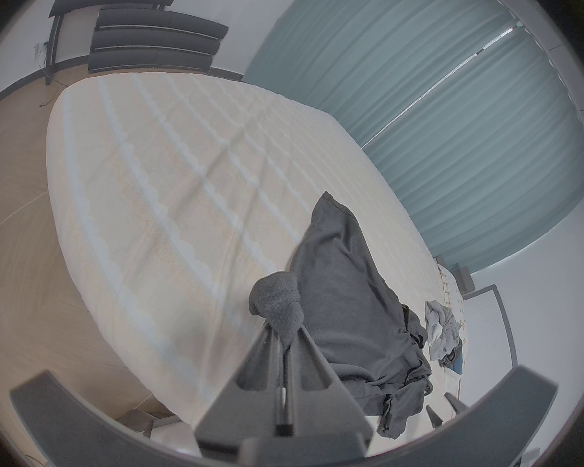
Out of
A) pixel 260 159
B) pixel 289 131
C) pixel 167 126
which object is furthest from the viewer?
pixel 289 131

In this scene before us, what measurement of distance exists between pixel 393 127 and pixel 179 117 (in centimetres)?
158.9

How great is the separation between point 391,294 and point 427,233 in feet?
4.892

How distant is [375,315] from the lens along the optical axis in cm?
30.2

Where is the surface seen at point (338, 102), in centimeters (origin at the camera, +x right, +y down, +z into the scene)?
(44.3, -119.9, 130.5)

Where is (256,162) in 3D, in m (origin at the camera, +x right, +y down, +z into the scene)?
(-0.064, -0.130, 0.295)

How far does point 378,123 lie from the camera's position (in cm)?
123.3

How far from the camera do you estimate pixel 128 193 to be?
0.454 feet

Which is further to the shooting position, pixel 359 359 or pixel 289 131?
pixel 289 131

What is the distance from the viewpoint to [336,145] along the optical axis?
0.704m

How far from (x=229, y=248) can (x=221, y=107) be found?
34.2 centimetres

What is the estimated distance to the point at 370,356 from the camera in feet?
0.812

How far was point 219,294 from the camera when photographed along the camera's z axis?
0.163m

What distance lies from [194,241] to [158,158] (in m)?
0.129

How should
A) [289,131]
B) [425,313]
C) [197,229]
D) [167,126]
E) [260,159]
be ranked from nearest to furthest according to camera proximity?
[197,229], [167,126], [260,159], [289,131], [425,313]

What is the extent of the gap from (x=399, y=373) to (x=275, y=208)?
0.451 meters

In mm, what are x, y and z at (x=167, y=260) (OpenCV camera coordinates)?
(-124, 27, 143)

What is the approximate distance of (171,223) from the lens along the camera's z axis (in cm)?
16.1

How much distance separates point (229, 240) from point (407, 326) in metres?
0.472

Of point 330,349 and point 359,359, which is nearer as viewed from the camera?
point 330,349

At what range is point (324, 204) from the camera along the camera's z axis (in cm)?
36.3

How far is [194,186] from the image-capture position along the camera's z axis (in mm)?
196

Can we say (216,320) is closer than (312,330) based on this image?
Yes
